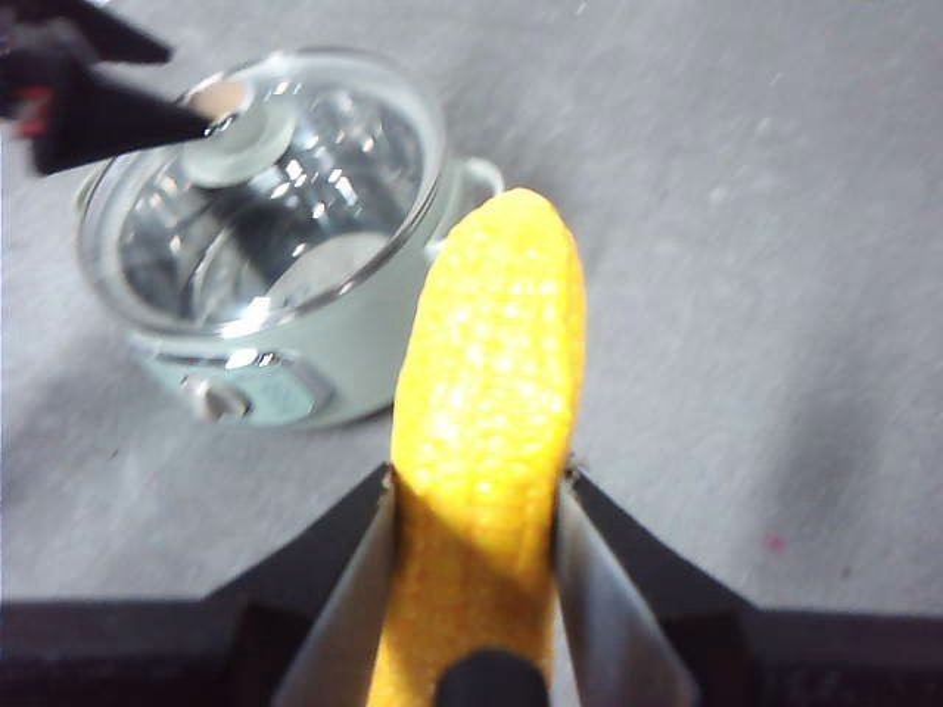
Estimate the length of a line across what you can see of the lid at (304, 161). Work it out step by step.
Real size ~ 22.5 cm
Edge pixels: (126, 317), (401, 77)
Size in the image = sqrt((401 - 126)**2 + (317 - 77)**2) = 365 px
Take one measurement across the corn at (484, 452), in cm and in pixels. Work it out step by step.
Real size ~ 3.2 cm
Edge pixels: (392, 442), (564, 461)
Size in the image = sqrt((564 - 392)**2 + (461 - 442)**2) = 173 px
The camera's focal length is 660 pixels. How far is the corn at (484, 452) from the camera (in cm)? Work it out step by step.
Depth = focal length * real size / size in the image = 660 * 3.2 / 173 = 12.2 cm
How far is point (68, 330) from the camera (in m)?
0.571
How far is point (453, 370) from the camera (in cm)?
11.6
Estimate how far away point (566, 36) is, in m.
0.649
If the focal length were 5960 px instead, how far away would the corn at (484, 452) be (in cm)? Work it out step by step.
Depth = focal length * real size / size in the image = 5960 * 3.2 / 173 = 110.2 cm
